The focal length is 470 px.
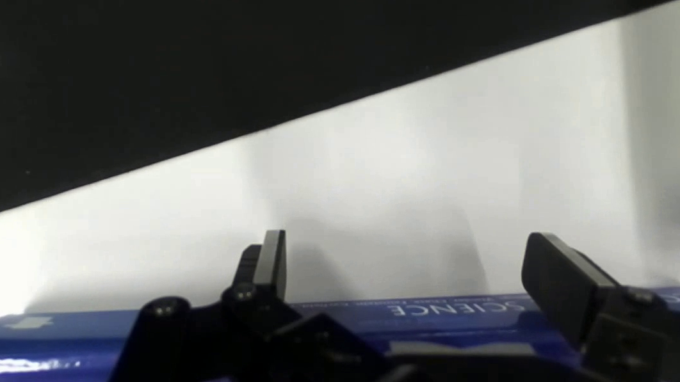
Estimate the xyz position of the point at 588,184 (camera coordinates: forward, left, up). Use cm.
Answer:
(20.7, -10.8, 0.3)

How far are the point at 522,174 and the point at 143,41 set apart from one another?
6.35 inches

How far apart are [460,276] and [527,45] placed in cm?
10.4

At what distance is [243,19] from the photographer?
178 mm

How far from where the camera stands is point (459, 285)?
195 mm

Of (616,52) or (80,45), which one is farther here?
(616,52)

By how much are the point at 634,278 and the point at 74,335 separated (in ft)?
0.726

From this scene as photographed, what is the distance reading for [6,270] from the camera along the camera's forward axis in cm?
16.6

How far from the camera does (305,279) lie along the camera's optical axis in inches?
7.31

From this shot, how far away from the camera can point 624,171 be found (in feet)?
0.688

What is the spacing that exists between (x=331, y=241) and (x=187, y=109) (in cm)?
7.6

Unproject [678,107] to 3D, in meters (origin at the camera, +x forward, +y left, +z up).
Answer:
(0.213, -0.150, 0.037)

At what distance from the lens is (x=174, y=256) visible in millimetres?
177

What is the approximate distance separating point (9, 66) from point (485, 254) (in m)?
0.194

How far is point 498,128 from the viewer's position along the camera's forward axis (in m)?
0.202

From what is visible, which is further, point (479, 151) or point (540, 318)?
point (479, 151)

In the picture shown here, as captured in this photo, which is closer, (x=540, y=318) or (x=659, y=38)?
(x=540, y=318)

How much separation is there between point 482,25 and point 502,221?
0.082 meters

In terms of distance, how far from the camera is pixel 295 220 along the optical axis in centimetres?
18.6

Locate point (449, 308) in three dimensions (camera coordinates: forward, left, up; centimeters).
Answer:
(16.7, -3.9, -4.2)

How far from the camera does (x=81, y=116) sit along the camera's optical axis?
0.549ft
